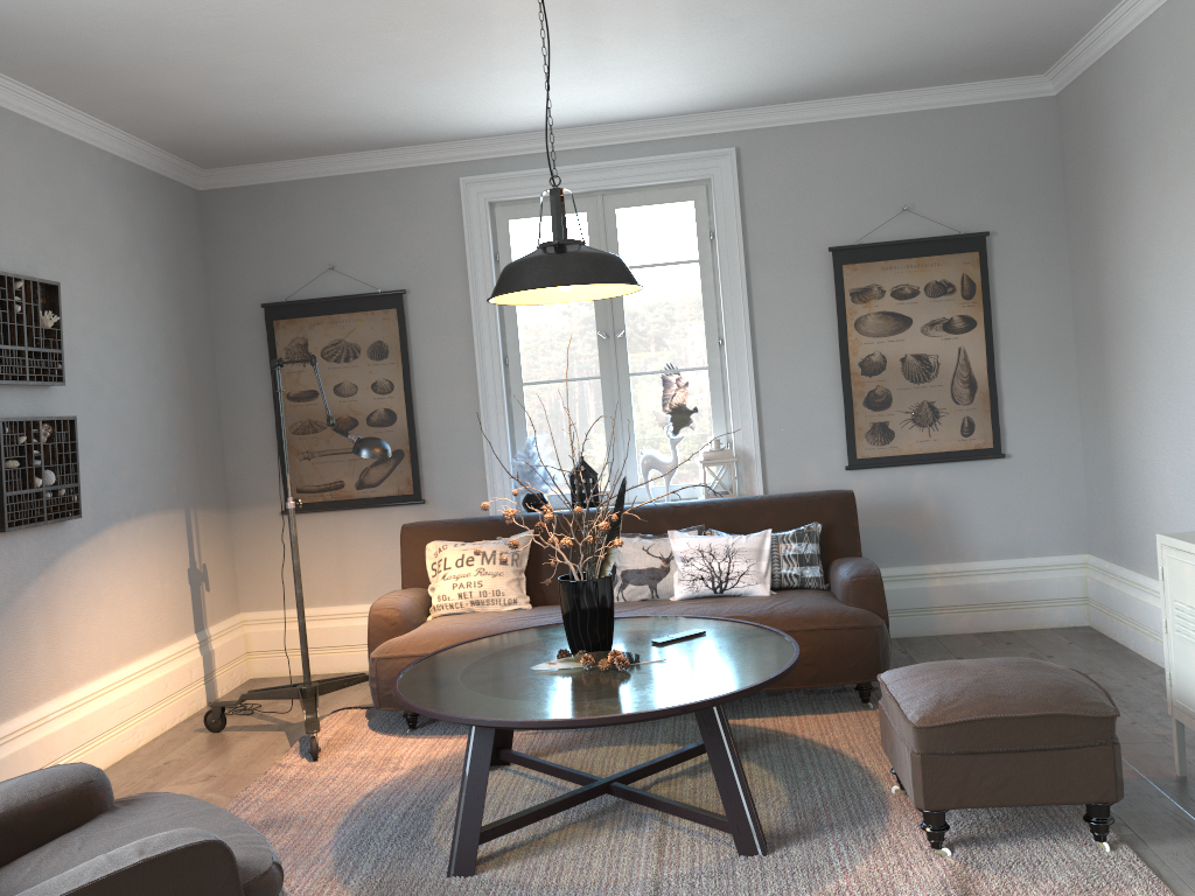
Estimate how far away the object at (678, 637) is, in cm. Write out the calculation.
Edges: (651, 644), (705, 631)
Actual span ≈ 19.2 cm
Span in pixels = √((705 − 651)² + (644 − 631)²) = 56 px
Focal length ≈ 1030 px
Distance = focal length × actual span ÷ span in pixels = 1030 × 19.2 ÷ 56 = 353.1 cm
